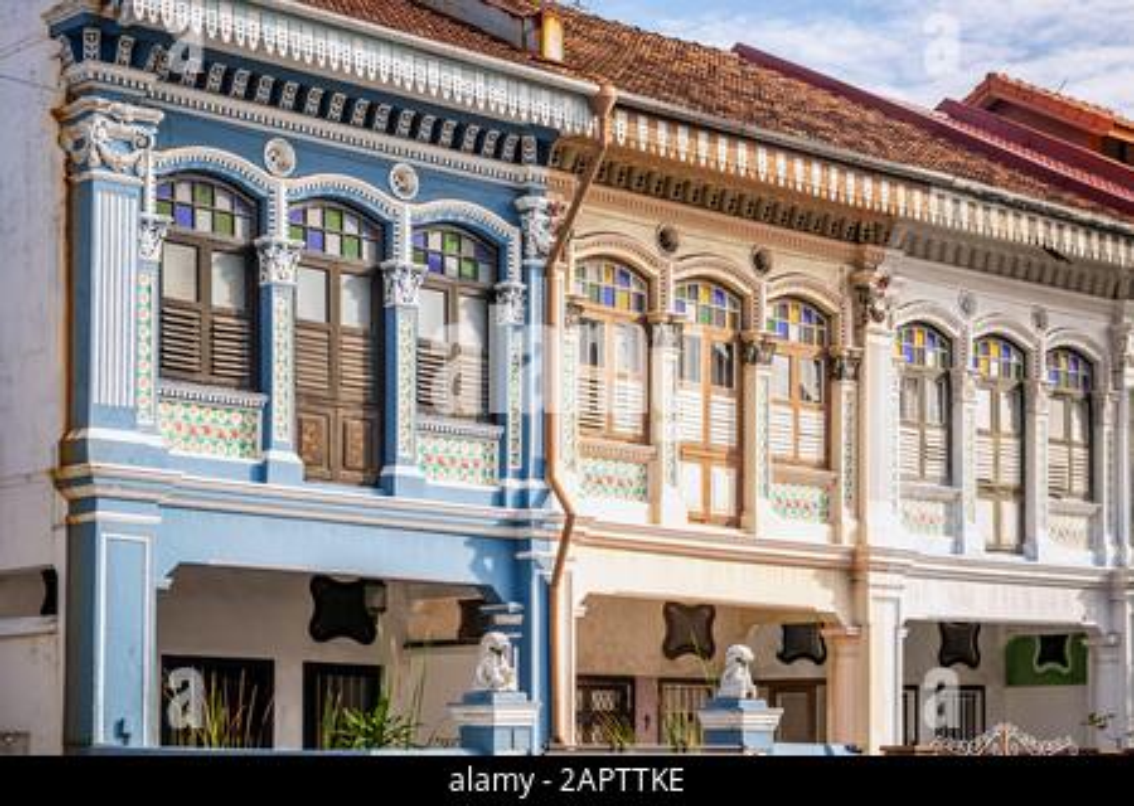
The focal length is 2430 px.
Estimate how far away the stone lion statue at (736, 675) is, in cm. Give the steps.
Opposite edges: (736, 643), (736, 699)
True size: about 38.6 cm
Apparent size = 699 - 643 = 56 px
Depth = focal length * true size / apparent size = 2430 * 38.6 / 56 = 1675.0 cm
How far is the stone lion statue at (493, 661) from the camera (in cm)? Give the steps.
Opposite edges: (495, 630), (495, 691)
True size: about 39.8 cm
Apparent size = 691 - 630 = 61 px
Depth = focal length * true size / apparent size = 2430 * 39.8 / 61 = 1585.5 cm
